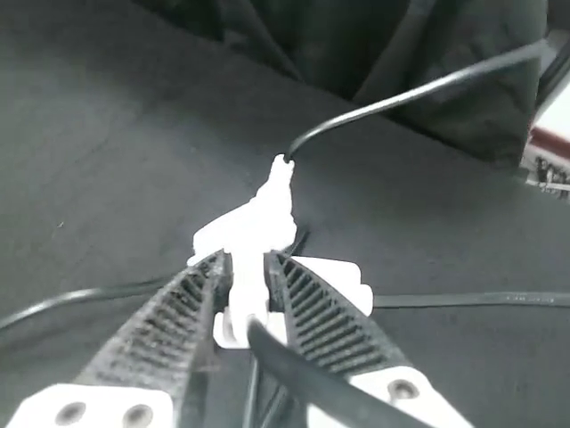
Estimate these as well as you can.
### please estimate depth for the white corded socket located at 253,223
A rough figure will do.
19 centimeters.

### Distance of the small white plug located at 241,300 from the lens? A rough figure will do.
The small white plug located at 241,300 sits about 12 centimeters away.

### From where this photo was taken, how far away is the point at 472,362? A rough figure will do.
The point at 472,362 sits about 20 centimeters away.

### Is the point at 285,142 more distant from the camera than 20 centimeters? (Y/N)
Y

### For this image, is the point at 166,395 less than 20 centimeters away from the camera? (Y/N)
Y

